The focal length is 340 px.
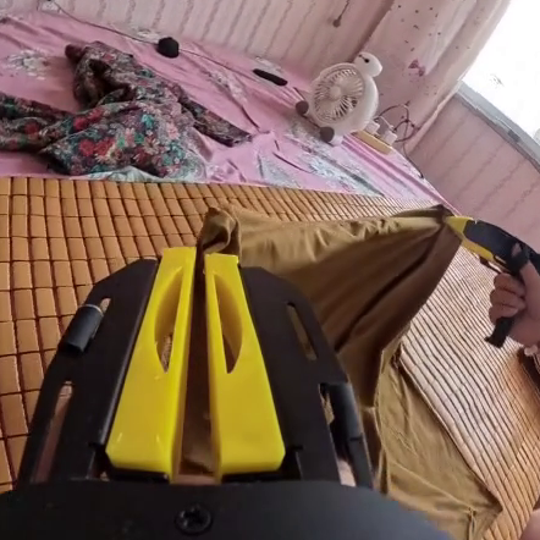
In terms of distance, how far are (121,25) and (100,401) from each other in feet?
4.725

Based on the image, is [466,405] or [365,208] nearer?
[466,405]

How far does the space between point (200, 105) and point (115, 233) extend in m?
0.478

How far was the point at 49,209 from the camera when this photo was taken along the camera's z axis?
367 mm

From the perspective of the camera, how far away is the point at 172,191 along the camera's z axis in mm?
513

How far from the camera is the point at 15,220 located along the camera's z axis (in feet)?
1.079

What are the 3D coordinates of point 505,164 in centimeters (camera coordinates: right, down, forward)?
(116.1, -47.8, 143.1)

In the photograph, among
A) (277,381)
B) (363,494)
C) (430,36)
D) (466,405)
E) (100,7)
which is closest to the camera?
(363,494)

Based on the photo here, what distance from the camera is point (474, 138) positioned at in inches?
59.76

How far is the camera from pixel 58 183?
1.320ft

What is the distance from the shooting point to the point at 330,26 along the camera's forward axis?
5.076 ft

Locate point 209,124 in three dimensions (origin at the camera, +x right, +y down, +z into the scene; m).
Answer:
(-0.127, -0.325, 0.713)

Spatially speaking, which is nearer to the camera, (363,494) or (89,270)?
(363,494)

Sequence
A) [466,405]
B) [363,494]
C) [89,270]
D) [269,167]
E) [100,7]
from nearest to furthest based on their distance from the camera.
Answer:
[363,494]
[89,270]
[466,405]
[269,167]
[100,7]

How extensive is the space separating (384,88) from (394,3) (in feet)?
1.709

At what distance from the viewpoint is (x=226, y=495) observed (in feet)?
0.167

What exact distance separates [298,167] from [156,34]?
0.869 meters

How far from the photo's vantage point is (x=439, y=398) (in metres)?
0.499

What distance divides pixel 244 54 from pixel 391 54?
85.7cm

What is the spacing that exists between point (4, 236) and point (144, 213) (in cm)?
19.6

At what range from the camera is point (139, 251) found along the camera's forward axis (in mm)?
409

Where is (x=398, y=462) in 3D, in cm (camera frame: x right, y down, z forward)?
(17.0, 23.9, 38.6)

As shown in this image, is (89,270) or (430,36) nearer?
(89,270)
